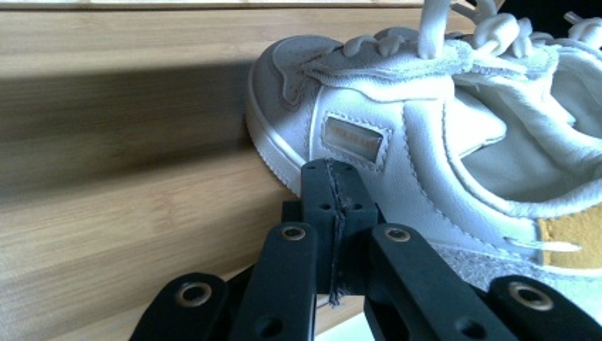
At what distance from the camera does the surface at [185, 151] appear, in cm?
13.8 centimetres
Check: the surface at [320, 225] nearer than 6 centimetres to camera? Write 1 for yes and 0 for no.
0
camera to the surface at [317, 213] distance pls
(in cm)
7.9 centimetres
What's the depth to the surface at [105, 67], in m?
0.160 metres
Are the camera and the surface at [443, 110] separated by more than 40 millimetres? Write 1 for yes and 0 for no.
1
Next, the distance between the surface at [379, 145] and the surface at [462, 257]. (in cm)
4.1 centimetres
